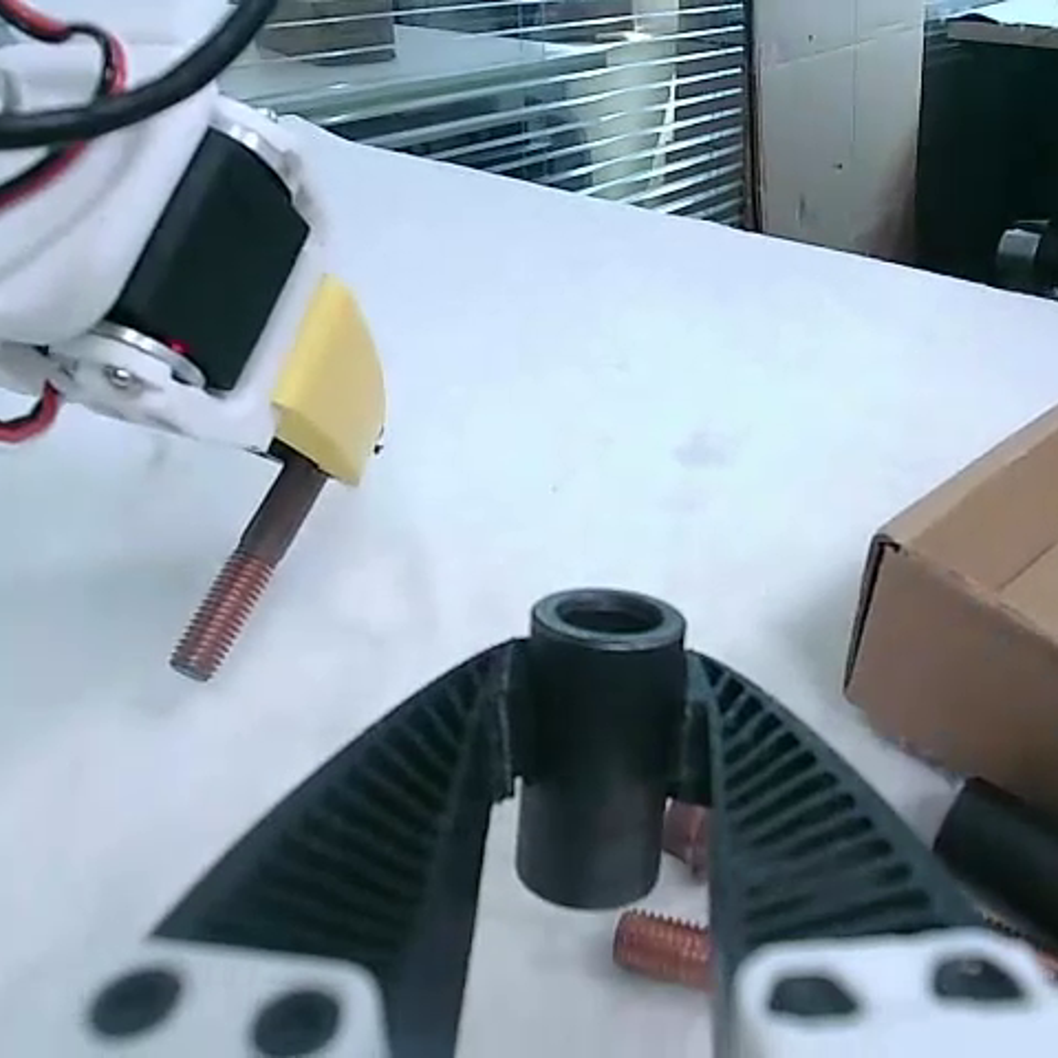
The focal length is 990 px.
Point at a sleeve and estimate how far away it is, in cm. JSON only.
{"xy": [602, 761], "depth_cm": 12.2}
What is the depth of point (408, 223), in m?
0.535
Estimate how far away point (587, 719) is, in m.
0.120
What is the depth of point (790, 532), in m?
0.288
